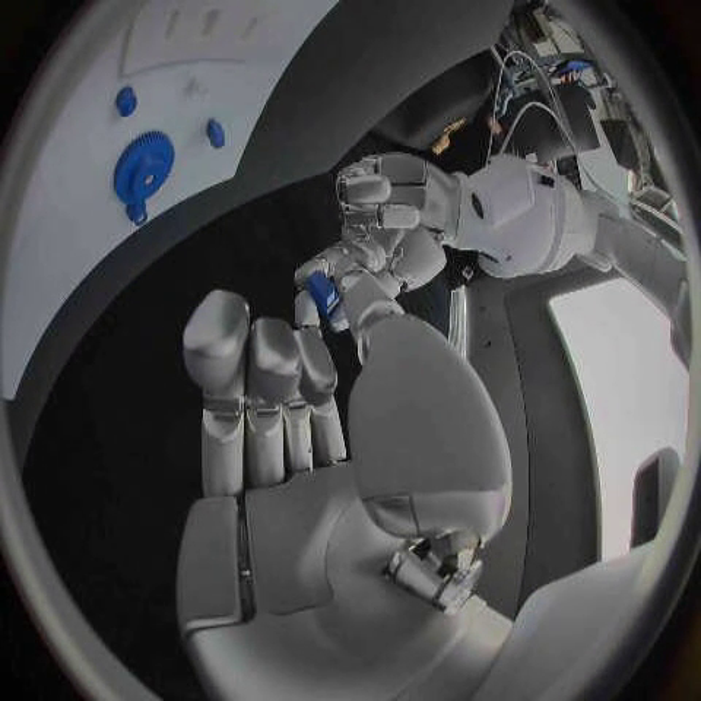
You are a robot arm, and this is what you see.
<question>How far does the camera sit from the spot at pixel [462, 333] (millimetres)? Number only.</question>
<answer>2167</answer>
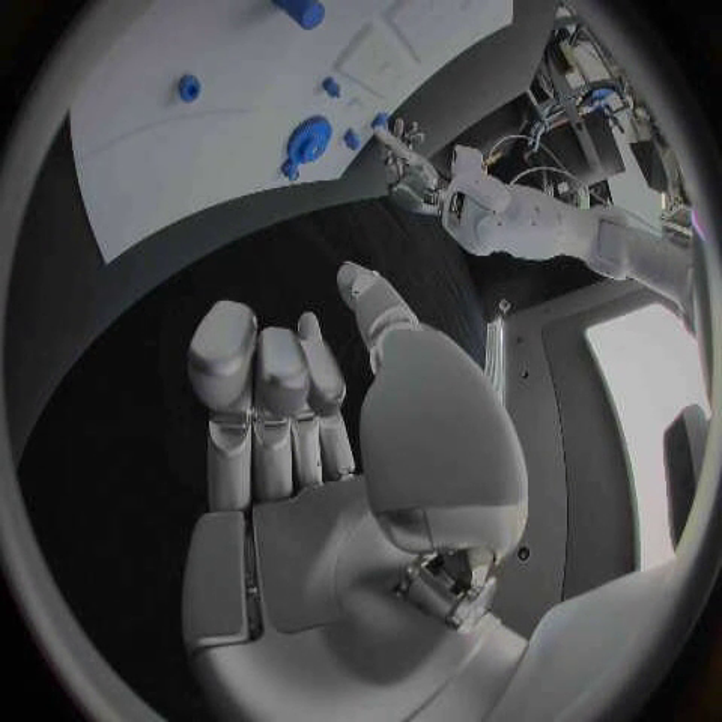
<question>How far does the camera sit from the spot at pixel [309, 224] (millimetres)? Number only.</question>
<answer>769</answer>
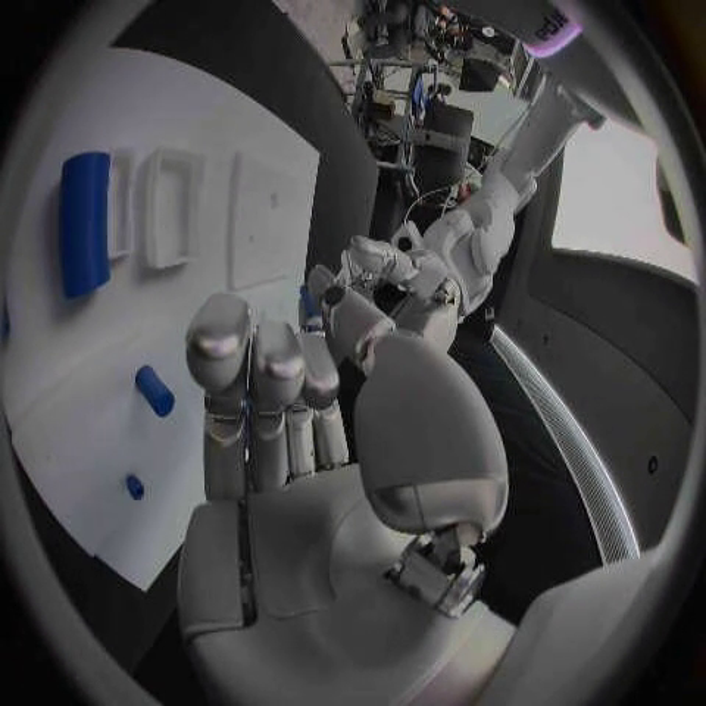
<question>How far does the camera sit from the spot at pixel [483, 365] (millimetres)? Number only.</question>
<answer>1990</answer>
